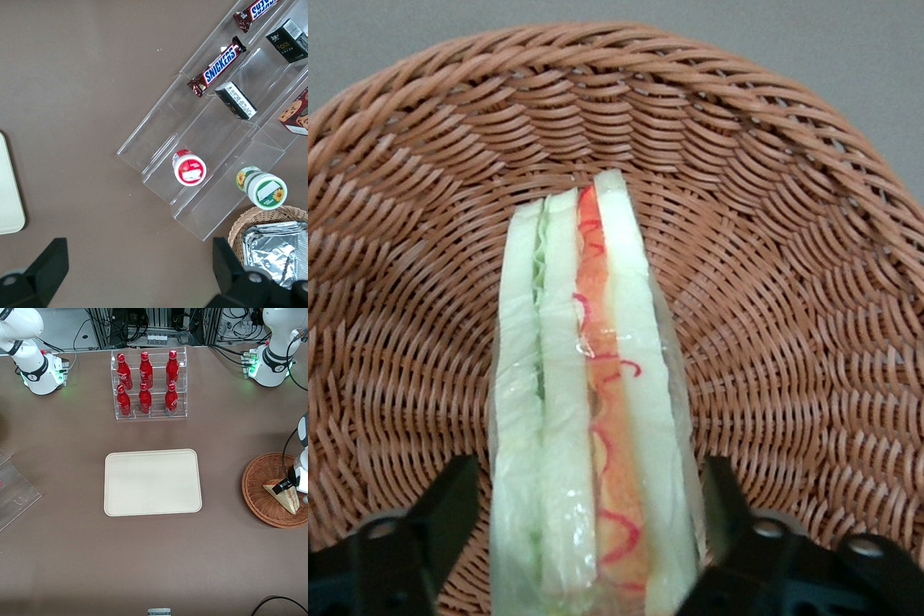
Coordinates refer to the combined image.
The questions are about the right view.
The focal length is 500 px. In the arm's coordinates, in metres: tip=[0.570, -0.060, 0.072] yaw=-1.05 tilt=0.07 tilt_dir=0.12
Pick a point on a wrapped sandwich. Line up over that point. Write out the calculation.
Wrapped sandwich: at (589, 385)
Where the gripper would land: (594, 473)
Error right in the picture: about 0.001 m
Error up in the picture: about 0.036 m
Picture right, in the arm's axes = (cos(yaw), sin(yaw)) = (cos(-1.05), sin(-1.05)) = (0.498, -0.867)
Picture up, in the arm's axes = (-sin(yaw), cos(yaw)) = (0.867, 0.498)
Move = error right * picture right + error up * picture up = 0.001 * (0.498, -0.867) + 0.036 * (0.867, 0.498) = (0.032, 0.017) m
Target = tip + move = (0.570, -0.060) + (0.032, 0.017) = (0.602, -0.043) m
Distance to move = sqrt(0.032^2 + 0.017^2) = 0.036 m
Already lined up (within 0.02 m)? 0.036 >= 0.02, so no
